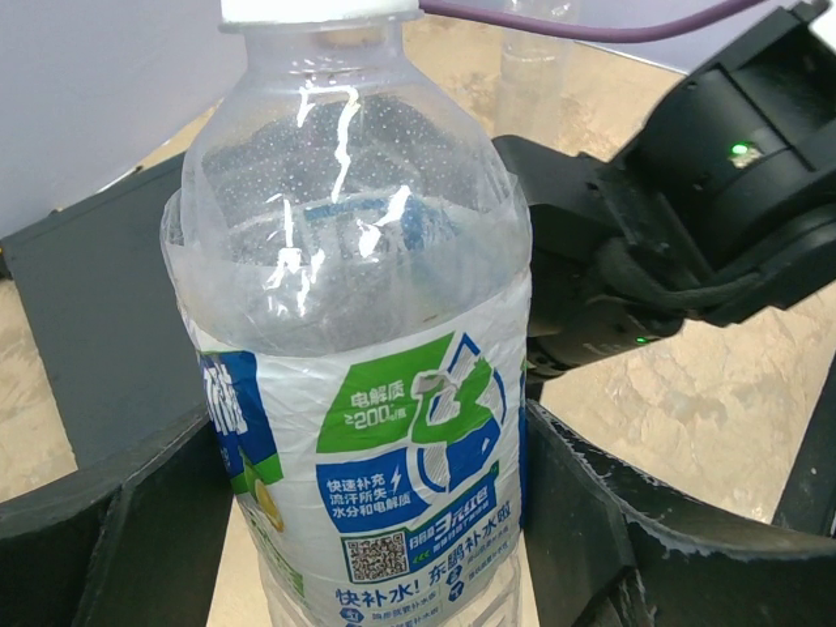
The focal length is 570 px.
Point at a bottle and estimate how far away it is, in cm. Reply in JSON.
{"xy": [348, 225], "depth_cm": 8.1}
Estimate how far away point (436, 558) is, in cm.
10.6
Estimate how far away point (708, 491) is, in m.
0.403
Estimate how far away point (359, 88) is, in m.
0.085
